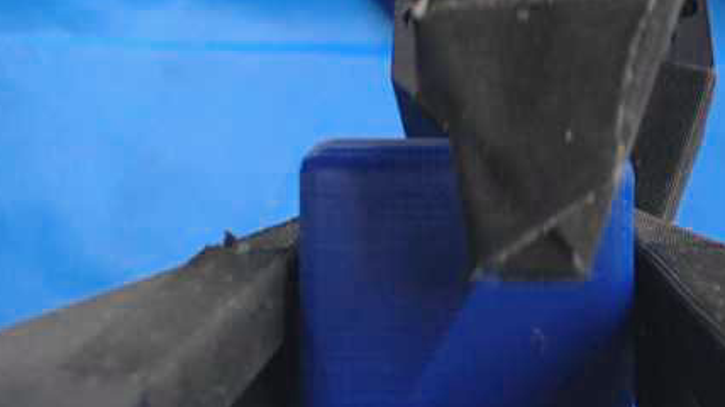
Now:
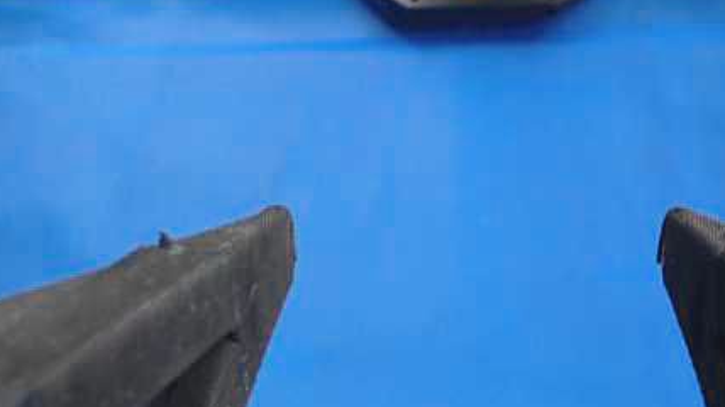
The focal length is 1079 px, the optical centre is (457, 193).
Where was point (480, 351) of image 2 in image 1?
hidden
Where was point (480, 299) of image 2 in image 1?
hidden
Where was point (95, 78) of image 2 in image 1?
[100, 71]
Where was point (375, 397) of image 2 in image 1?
out of view
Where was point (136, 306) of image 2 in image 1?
on the gripper
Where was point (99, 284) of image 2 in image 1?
on the gripper
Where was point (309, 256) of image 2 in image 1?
hidden
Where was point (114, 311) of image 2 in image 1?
on the gripper
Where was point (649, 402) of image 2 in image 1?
out of view
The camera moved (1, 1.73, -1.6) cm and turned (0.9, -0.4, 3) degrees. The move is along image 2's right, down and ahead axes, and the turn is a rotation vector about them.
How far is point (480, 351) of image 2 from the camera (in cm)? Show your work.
Match in image 1: hidden, so can't triangulate
Depth by eye ≈ 47.2 cm
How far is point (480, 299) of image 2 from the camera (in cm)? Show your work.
Match in image 1: hidden, so can't triangulate
Depth by eye ≈ 49.0 cm
